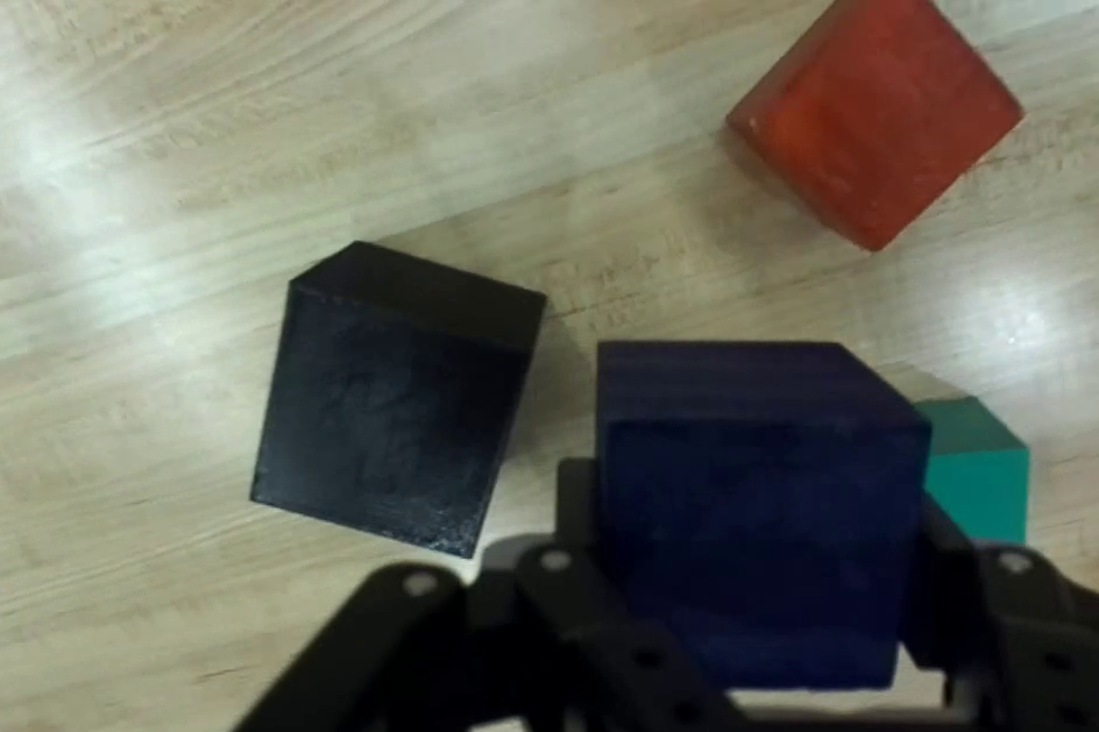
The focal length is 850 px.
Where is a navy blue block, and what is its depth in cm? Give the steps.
Location: (760, 512)
Opposite edges: (596, 513), (917, 517)
Size in pixels = √((917 − 596)² + (517 − 513)²) = 321 px
True size ≈ 5.1 cm
Distance = focal length × true size ÷ size in pixels = 850 × 5.1 ÷ 321 = 13.5 cm
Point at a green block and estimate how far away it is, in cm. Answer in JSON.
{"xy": [979, 494], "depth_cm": 25.3}
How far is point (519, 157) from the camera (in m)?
0.269
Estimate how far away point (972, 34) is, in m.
0.253
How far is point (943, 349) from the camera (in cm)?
28.5
